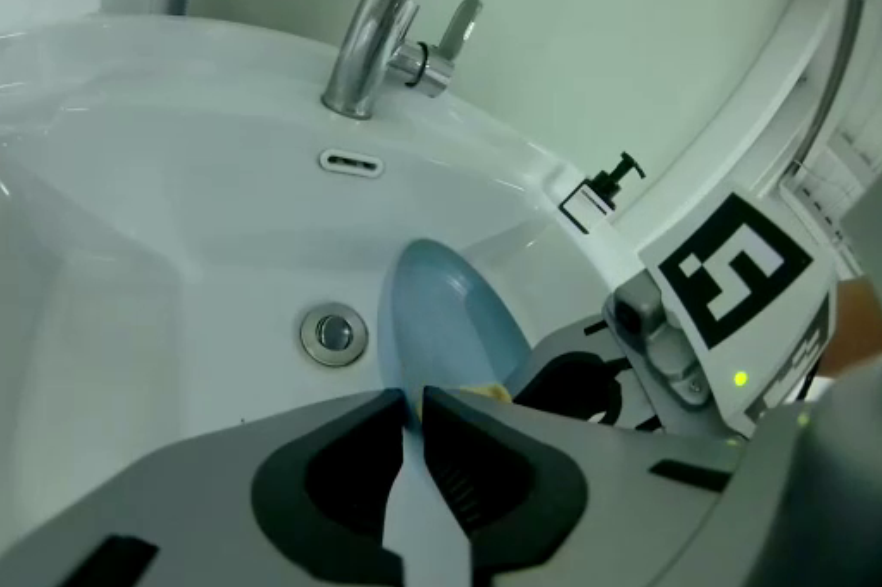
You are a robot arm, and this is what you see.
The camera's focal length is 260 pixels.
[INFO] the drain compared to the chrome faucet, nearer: the chrome faucet
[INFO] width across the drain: 60 millimetres
